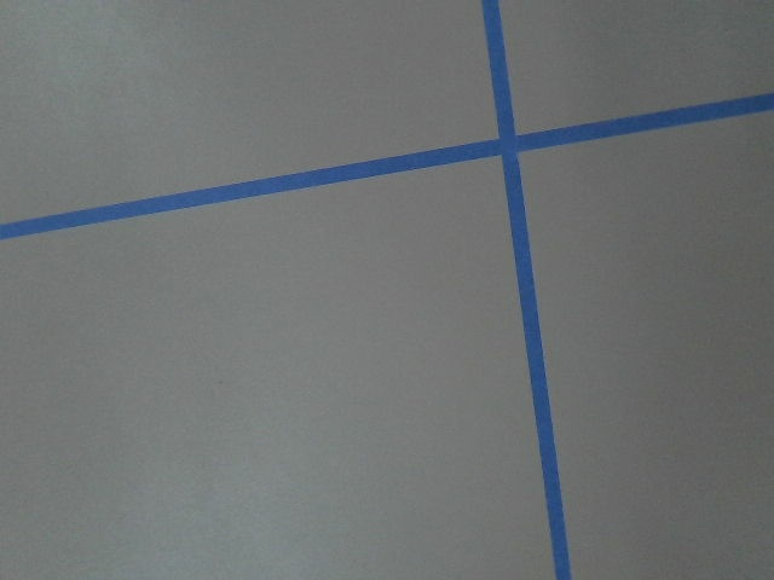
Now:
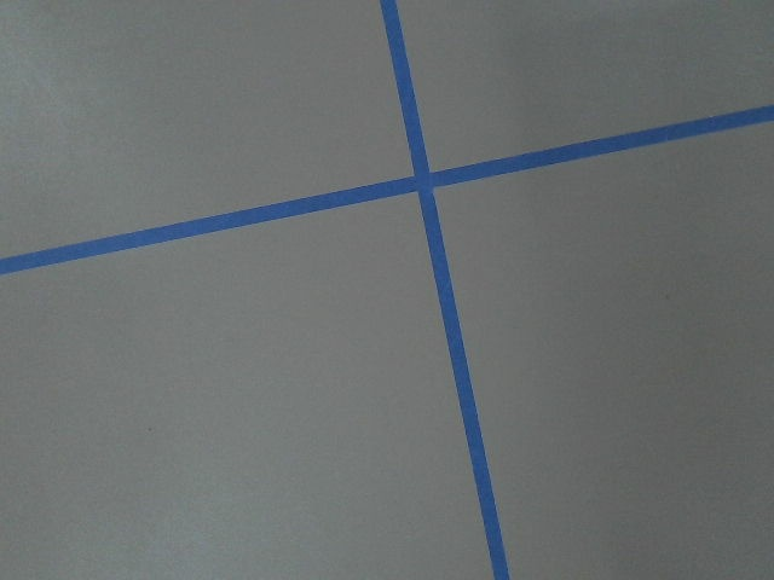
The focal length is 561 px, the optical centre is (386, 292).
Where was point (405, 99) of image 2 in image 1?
[494, 57]
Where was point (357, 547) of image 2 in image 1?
[418, 511]
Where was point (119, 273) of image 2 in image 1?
[196, 228]
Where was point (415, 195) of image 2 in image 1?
[499, 159]
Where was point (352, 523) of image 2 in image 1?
[414, 487]
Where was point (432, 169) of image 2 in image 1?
[518, 132]
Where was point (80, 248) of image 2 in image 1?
[160, 201]
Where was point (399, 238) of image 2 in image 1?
[479, 204]
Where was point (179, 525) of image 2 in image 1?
[247, 475]
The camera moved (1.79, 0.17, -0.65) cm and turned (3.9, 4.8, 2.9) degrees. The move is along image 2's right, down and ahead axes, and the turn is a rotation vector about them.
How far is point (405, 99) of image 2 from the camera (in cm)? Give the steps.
In image 1: (494, 57)
Lens distortion: small
Corrected for the turn = (494, 57) rotated by (-3.9, -4.8, -2.9) degrees = (433, 99)
Parallax in x = 433 - 405 = 28 px
Pixels from centre = 433 - 386 = 47 px
Depth = (focal length * move right - pixels from centre * move ahead) / parallax = (561 * 1.79 - 47 * (-0.65)) / 28 = (1004.19 - (-30.55)) / 28 = 1034.74 / 28 = 37.0 cm
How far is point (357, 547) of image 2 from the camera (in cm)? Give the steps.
In image 1: (418, 511)
Lens distortion: small
Corrected for the turn = (418, 511) rotated by (-3.9, -4.8, -2.9) degrees = (384, 555)
Parallax in x = 384 - 357 = 27 px
Pixels from centre = 384 - 386 = -2 px
Depth = (focal length * move right - pixels from centre * move ahead) / parallax = (561 * 1.79 - (-2) * (-0.65)) / 27 = (1004.19 - 1.3) / 27 = 1002.89 / 27 = 37.1 cm
